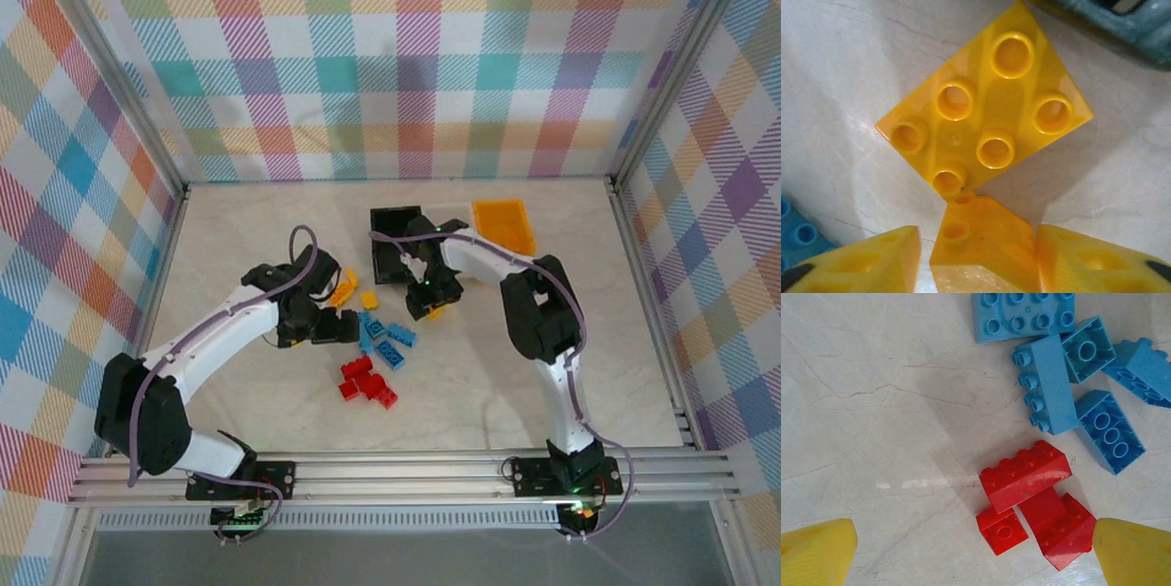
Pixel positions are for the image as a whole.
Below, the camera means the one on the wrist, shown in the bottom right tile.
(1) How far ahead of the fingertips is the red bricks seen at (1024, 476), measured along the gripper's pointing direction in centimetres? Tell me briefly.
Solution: Estimated 7.4cm.
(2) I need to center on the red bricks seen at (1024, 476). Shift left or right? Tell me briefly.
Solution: The red bricks seen at (1024, 476)? right.
